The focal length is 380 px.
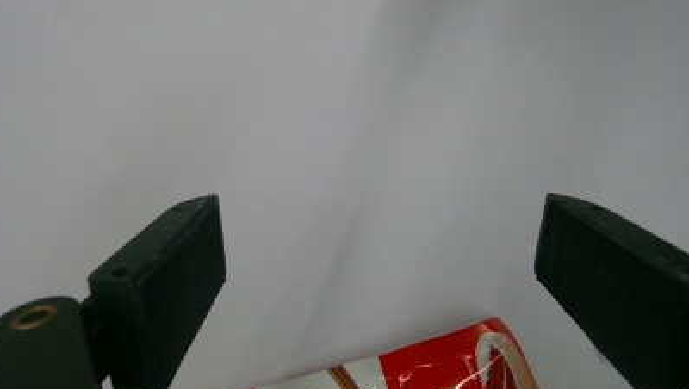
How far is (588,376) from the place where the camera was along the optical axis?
0.17 m

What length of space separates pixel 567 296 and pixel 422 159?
0.424 feet

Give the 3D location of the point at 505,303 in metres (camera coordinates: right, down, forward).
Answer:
(0.078, 0.053, 0.181)

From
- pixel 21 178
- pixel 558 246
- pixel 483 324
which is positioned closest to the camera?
pixel 558 246

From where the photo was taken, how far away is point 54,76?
9.56 inches

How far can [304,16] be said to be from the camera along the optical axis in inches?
9.88

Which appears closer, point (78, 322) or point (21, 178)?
point (78, 322)

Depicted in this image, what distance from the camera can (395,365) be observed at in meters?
0.16

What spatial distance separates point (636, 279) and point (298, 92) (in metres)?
0.20

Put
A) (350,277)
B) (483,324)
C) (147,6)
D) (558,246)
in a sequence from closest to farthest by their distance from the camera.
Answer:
(558,246) → (483,324) → (350,277) → (147,6)

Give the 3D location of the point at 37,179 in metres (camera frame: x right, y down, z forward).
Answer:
(-0.182, -0.009, 0.217)

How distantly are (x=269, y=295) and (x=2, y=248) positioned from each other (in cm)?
15.3

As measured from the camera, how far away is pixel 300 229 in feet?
0.65

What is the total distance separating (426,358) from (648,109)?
0.628ft

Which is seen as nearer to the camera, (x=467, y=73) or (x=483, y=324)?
(x=483, y=324)

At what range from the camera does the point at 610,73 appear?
22.5 cm

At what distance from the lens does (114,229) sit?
0.20 meters

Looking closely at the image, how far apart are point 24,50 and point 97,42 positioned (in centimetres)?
5.1

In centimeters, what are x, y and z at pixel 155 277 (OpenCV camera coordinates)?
(-3.4, 1.5, 6.6)

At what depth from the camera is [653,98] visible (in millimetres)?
217

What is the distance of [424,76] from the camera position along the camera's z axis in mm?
229

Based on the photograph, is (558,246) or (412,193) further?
(412,193)

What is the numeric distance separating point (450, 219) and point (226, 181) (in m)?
0.12
